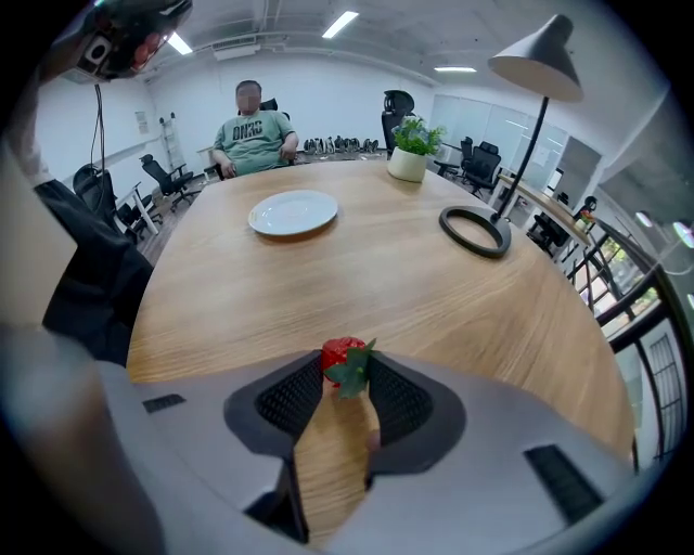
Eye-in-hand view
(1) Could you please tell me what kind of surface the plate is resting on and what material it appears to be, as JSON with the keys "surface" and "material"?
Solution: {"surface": "table", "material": "wood"}
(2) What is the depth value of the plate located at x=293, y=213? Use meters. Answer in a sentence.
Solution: The distance between the lens and the plate located at x=293, y=213 is 0.259 m.
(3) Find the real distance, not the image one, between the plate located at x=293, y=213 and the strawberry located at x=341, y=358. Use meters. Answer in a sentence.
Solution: The 3D distance between the plate located at x=293, y=213 and the strawberry located at x=341, y=358 comes to 0.241 m.
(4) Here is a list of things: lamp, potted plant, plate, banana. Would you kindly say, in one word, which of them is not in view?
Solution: Banana
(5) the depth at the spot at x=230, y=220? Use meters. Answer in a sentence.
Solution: From where the picture was taken, the spot at x=230, y=220 is about 0.252 m away.
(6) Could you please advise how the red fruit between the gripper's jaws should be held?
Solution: Gently, to avoid crushing it.
